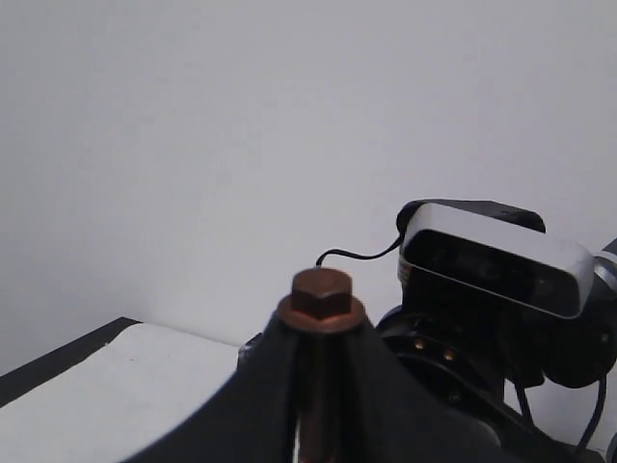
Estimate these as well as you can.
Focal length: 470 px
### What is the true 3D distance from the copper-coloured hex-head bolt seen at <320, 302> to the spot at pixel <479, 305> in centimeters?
13.6 centimetres

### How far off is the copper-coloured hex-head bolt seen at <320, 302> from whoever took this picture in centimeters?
10.4 centimetres

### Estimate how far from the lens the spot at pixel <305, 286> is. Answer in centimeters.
10.7 centimetres

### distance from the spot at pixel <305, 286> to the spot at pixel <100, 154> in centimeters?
75.7 centimetres

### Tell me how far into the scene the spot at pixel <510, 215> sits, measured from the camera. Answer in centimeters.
21.3 centimetres

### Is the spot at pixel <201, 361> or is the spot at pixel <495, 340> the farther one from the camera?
the spot at pixel <201, 361>

